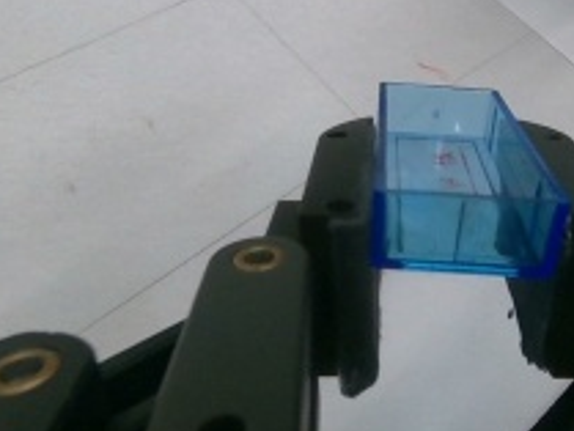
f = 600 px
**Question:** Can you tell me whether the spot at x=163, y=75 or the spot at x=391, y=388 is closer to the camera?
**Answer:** The spot at x=391, y=388.

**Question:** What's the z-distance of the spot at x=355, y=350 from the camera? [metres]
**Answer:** 0.091m.

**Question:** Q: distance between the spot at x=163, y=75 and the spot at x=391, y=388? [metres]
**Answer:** 0.137m.

